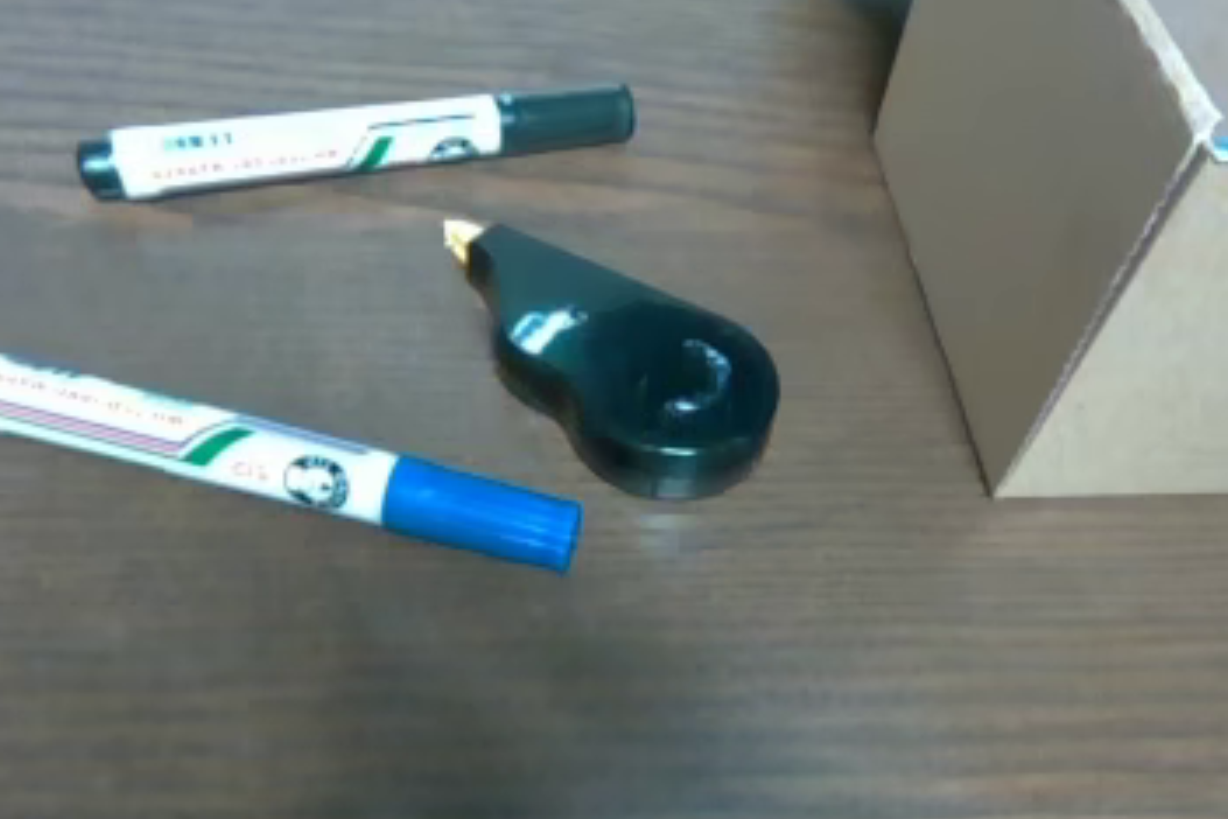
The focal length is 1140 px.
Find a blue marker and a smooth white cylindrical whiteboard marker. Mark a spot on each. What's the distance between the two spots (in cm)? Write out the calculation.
Blue marker: at (61, 407), depth ~ 22.5 cm
Smooth white cylindrical whiteboard marker: at (148, 162), depth ~ 26.9 cm
Gap across the image ~ 6.5 cm
Depth gap = 26.9 - 22.5 = 4.4 cm
Total distance = sqrt(gap across the image**2 + depth gap**2) = sqrt(6.5**2 + 4.4**2) = 7.8 cm
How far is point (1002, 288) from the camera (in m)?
0.25
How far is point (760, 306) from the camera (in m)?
0.29
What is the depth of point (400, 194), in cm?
29.5
